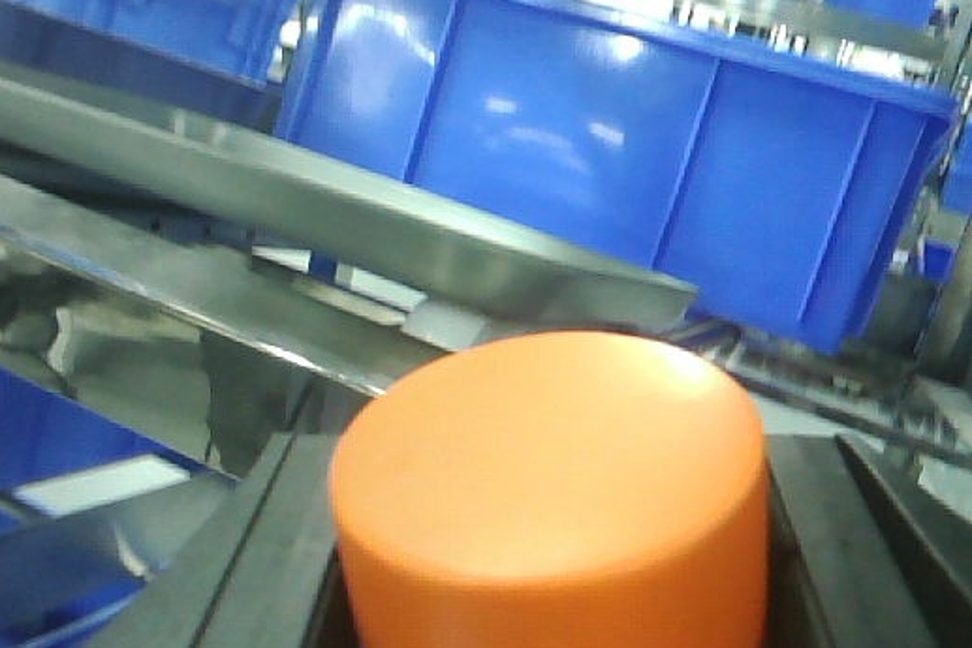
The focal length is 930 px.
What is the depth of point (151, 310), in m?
0.25
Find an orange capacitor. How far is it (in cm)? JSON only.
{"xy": [553, 494], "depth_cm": 8.1}
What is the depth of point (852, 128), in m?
0.58
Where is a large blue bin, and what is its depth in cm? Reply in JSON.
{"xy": [749, 171], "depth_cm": 59.8}
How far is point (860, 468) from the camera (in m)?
0.10
